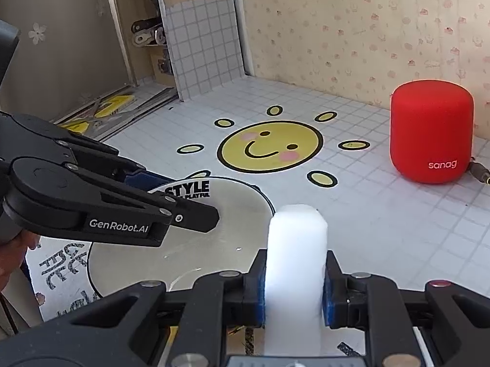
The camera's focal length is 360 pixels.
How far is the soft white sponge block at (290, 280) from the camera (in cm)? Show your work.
Physical span ≈ 1.7 cm
Endpoints: (265, 279), (323, 282)
Span in pixels = √((323 − 265)² + (282 − 279)²) = 58 px
Depth = focal length × physical span / span in pixels = 360 × 1.7 / 58 = 10.6 cm
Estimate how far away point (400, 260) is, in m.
0.249
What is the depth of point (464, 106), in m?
0.280
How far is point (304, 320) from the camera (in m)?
0.103
